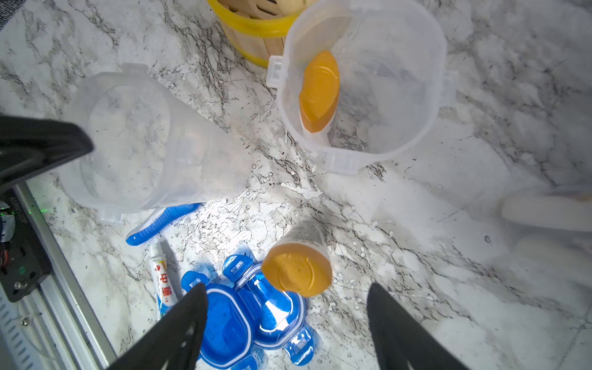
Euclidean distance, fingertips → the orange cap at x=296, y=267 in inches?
0.9 inches from the fingertips.
